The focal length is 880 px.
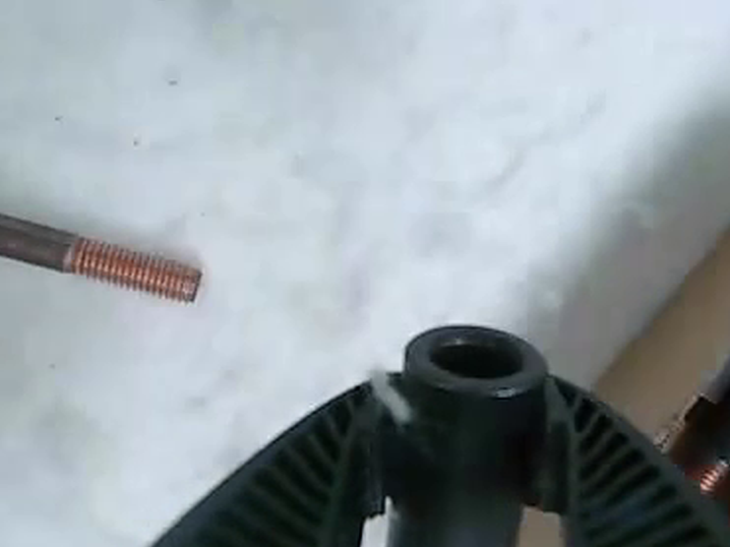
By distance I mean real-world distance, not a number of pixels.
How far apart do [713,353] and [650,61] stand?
0.247 ft

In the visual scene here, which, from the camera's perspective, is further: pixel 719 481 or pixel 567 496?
pixel 719 481

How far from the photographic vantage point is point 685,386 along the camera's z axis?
178 millimetres

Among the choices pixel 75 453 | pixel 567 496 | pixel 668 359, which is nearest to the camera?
pixel 567 496

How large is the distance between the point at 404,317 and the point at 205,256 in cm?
4.9

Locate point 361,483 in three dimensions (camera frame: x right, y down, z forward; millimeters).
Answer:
(0, 27, 116)

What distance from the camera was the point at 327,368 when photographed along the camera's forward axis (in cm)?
21.9

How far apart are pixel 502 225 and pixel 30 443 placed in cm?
12.3

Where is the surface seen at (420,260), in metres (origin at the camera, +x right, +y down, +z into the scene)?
(0.013, -0.003, 0.216)

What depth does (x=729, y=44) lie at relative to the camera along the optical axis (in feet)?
0.682

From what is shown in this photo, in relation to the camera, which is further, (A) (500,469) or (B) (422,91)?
(B) (422,91)

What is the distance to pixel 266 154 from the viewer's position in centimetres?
21.2

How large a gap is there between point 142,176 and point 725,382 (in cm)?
14.5

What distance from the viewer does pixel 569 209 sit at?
8.43 inches

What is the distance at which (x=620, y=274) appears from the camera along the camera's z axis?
8.51 inches

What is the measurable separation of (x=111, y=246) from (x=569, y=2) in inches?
4.73

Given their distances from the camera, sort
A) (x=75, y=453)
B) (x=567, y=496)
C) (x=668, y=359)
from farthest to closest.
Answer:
(x=75, y=453), (x=668, y=359), (x=567, y=496)

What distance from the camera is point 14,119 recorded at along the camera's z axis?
212mm

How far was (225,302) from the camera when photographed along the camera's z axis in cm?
21.7

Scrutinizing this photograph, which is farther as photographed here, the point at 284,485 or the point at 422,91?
the point at 422,91

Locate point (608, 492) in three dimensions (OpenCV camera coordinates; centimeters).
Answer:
(2.9, 2.6, 10.2)

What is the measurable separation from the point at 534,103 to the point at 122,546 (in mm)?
146

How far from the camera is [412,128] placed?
0.211 m
